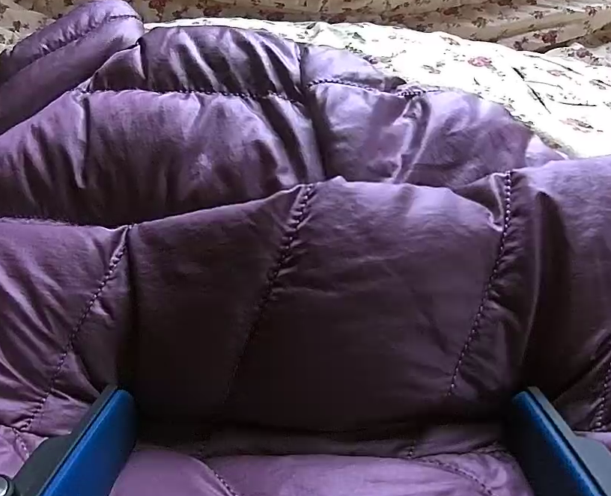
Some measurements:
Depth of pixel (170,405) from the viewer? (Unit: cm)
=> 10.4
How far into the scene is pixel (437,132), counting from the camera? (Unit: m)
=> 0.141
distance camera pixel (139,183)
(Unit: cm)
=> 13.0
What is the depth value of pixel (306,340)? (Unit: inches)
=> 3.8
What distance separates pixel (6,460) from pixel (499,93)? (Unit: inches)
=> 15.9
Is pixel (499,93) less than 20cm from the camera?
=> no
